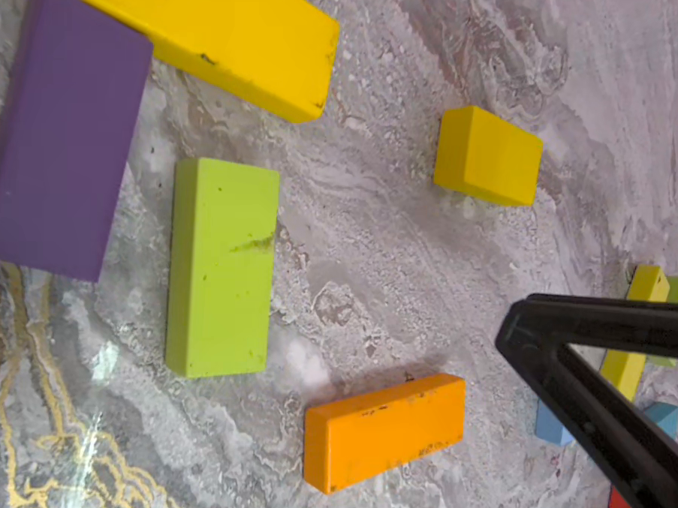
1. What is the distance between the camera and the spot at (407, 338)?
237 mm.
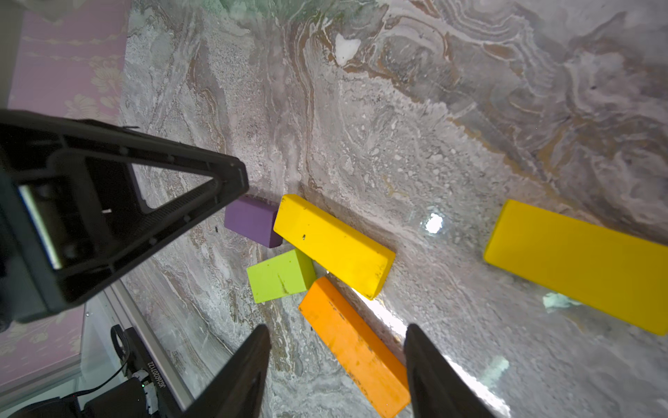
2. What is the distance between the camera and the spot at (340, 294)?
173 mm.
